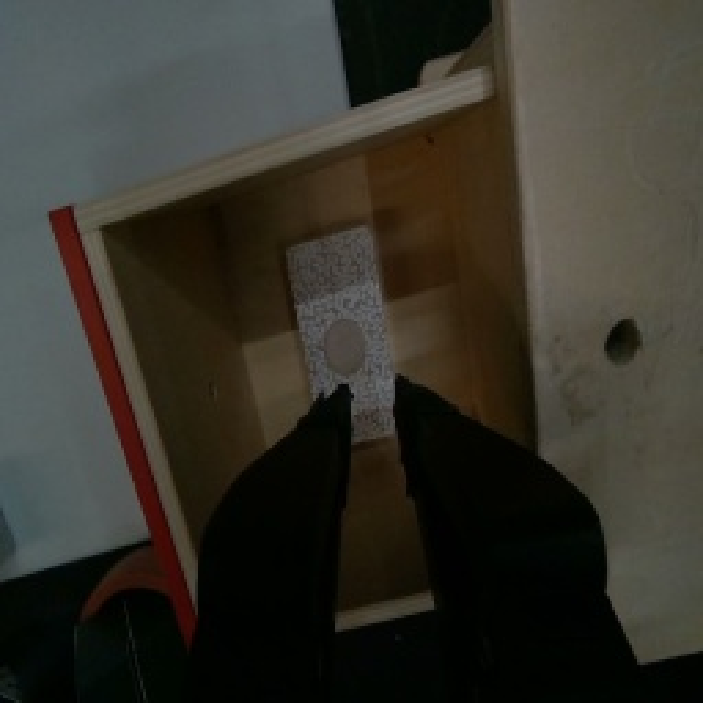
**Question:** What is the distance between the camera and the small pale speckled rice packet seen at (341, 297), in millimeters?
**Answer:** 179mm.

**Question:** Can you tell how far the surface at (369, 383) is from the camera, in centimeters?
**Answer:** 18.6cm.

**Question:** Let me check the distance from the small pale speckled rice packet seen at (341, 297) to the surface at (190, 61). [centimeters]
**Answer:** 10.2cm.

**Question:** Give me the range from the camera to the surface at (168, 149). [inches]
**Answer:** 7.6in.

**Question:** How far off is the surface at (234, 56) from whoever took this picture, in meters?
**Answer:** 0.186m.

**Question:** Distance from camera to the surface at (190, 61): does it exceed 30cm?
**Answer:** Nope.

